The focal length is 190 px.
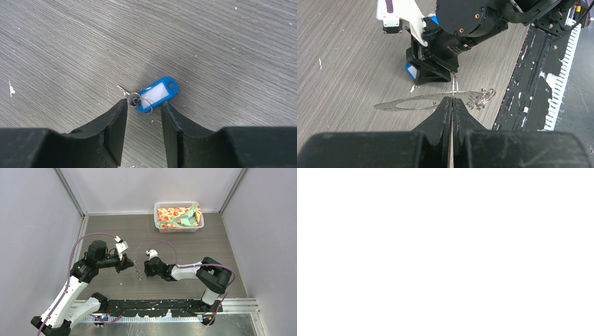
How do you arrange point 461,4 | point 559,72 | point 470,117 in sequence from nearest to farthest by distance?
point 470,117, point 461,4, point 559,72

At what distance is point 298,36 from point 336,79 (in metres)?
0.122

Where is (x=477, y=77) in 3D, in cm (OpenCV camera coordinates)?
(7.1, -1.4, 42.3)

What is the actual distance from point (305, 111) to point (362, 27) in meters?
0.201

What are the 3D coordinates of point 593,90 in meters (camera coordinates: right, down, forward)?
(0.353, 0.017, 0.441)

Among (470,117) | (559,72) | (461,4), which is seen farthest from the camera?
(559,72)

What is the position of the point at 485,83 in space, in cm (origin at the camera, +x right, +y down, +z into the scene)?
(8.9, -0.2, 42.3)

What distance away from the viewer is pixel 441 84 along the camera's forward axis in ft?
1.352

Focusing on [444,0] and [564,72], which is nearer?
[444,0]

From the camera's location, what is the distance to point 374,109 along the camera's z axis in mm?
388

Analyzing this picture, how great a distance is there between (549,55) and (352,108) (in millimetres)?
454

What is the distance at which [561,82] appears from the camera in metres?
0.439

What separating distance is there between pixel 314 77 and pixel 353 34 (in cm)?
11.4

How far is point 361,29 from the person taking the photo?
0.421 meters

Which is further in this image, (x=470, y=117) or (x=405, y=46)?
(x=405, y=46)

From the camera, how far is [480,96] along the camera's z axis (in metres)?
0.411

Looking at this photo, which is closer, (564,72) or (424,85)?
(424,85)

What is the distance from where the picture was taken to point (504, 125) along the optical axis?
407 millimetres

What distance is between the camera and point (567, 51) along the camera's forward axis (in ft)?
1.506

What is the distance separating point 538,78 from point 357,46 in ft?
1.337

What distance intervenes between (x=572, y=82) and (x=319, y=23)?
0.583 meters

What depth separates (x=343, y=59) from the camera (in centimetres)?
40.4

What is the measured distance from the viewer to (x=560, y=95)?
431 millimetres
